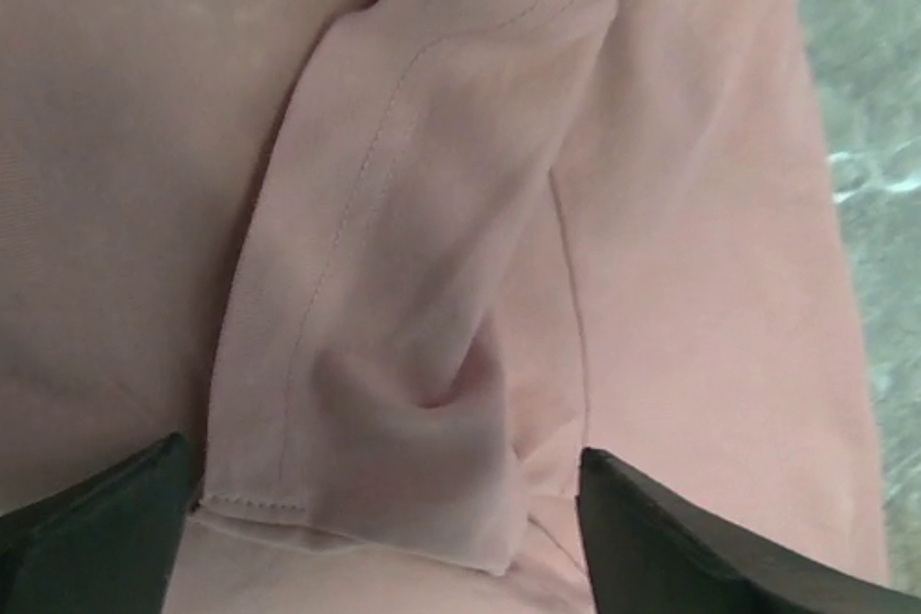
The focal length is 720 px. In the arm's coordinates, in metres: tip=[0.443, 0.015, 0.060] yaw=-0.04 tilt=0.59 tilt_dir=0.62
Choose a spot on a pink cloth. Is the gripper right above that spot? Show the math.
Pink cloth: at (399, 426)
Spot straight below the gripper: (340, 407)
Gap right in the image ≈ 0.012 m
Gap up in the image ≈ -0.006 m
Image right, in the arm's axes = (cos(yaw), sin(yaw)) = (cos(-0.04), sin(-0.04)) = (0.999, -0.040)
Image up, in the arm's axes = (-sin(yaw), cos(yaw)) = (0.040, 0.999)
Move = gap right · image right + gap up · image up = 0.012 · (0.999, -0.040) + (-0.006) · (0.040, 0.999) = (0.012, -0.006) m
Target = tip + move = (0.443, 0.015) + (0.012, -0.006) = (0.455, 0.009) m
Distance to move = √(0.012² + (-0.006)²) = 0.013 m
Lined up (within 0.02 m)? 0.013 < 0.02, so yes
